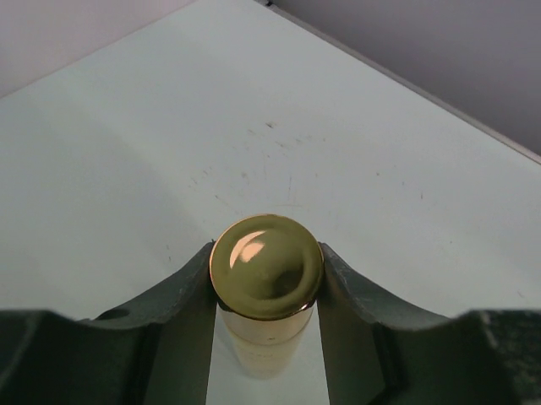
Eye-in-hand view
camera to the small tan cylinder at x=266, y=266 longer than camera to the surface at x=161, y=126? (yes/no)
No.
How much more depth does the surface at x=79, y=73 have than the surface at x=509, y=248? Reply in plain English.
About 0.069 metres further away.
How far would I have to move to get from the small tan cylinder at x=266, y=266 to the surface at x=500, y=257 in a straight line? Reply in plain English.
0.289 metres or so.
